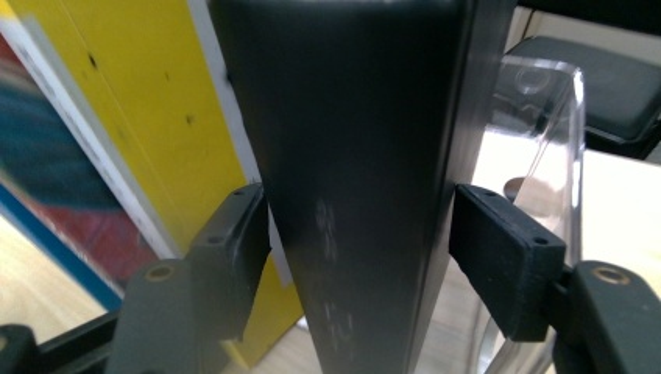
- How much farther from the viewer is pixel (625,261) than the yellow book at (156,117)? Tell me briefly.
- The gap is 148 mm.
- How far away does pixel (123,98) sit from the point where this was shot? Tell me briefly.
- 91 mm or so.
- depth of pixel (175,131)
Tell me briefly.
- 105 mm.
